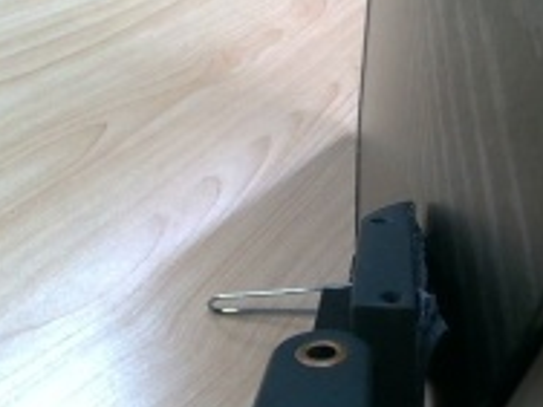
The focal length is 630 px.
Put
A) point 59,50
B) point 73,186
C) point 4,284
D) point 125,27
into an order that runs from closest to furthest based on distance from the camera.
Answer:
point 4,284 < point 73,186 < point 59,50 < point 125,27

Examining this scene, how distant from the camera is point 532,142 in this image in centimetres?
6.2

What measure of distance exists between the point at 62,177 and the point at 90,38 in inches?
4.25

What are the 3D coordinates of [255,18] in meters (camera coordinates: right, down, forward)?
(-0.009, -0.130, 0.465)

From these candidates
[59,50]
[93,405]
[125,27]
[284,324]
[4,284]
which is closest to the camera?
[93,405]

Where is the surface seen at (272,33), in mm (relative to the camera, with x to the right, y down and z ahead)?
(3, -120, 461)

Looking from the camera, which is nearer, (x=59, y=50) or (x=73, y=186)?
(x=73, y=186)

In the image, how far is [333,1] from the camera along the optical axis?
508 millimetres

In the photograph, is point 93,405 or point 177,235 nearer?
point 93,405

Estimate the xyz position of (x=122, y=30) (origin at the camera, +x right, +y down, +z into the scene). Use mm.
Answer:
(-88, -105, 418)

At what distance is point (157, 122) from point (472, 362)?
31.9 centimetres

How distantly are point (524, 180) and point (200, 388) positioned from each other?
9.59 inches

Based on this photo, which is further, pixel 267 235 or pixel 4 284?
pixel 267 235

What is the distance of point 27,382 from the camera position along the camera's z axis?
0.885 ft

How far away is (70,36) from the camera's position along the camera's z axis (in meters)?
0.402

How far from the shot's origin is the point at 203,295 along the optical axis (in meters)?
0.314

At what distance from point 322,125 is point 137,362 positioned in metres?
0.198

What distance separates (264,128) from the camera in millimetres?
398

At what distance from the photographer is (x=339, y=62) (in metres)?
0.461

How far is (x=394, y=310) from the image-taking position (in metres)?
0.082

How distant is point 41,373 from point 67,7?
0.778ft

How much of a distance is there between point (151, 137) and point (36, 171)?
0.205 ft

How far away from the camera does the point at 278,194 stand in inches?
14.50
